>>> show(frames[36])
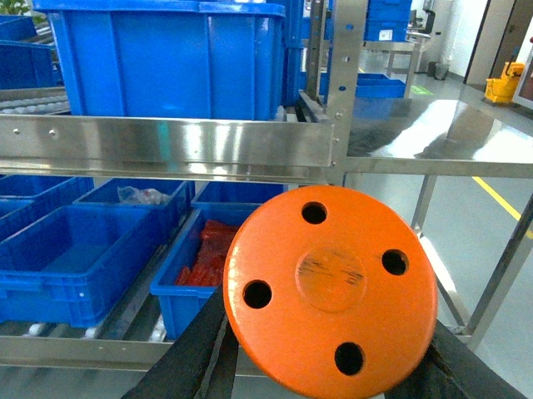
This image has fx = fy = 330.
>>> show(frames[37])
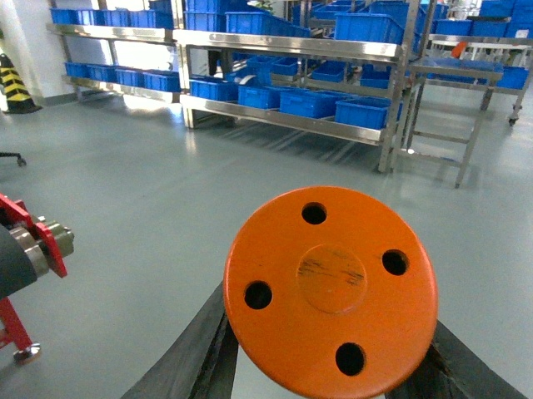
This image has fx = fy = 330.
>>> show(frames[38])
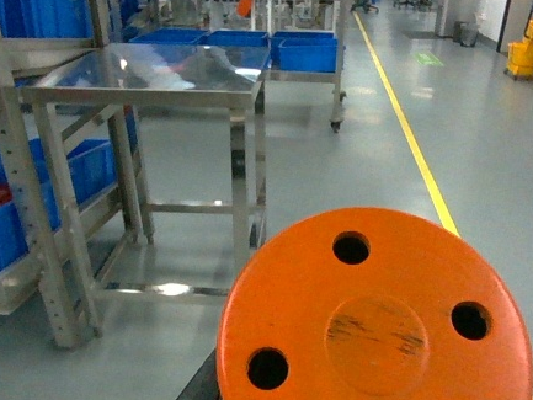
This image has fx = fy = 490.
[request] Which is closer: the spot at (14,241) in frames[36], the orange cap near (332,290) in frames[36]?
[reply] Comparing the spot at (14,241) in frames[36] and the orange cap near (332,290) in frames[36], the smaller distance from the camera belongs to the orange cap near (332,290) in frames[36].
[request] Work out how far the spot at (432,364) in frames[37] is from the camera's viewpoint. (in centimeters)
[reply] Relative to the camera, the spot at (432,364) in frames[37] sits at a depth of 6.5 centimeters.
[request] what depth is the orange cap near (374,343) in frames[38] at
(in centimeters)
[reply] The z-distance from the camera to the orange cap near (374,343) in frames[38] is 6.5 centimeters.
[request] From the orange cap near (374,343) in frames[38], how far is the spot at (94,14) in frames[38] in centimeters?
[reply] The estimated distance from the spot at (94,14) in frames[38] to the orange cap near (374,343) in frames[38] is 180.3 centimeters.
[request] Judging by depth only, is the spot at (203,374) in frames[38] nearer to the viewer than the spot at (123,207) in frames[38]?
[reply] yes
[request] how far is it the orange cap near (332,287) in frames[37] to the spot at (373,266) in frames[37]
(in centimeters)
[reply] The estimated distance from the spot at (373,266) in frames[37] to the orange cap near (332,287) in frames[37] is 1.0 centimeters.
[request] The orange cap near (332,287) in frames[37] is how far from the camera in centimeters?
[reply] Along the camera's viewing axis, the orange cap near (332,287) in frames[37] is 6.7 centimeters out.
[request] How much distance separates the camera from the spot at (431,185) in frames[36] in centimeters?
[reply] Relative to the camera, the spot at (431,185) in frames[36] sits at a depth of 144.2 centimeters.
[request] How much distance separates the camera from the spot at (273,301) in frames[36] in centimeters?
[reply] Seen from the camera, the spot at (273,301) in frames[36] lies at a depth of 6.5 centimeters.
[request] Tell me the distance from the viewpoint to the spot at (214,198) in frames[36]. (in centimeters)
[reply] The spot at (214,198) in frames[36] is at a depth of 151.6 centimeters.
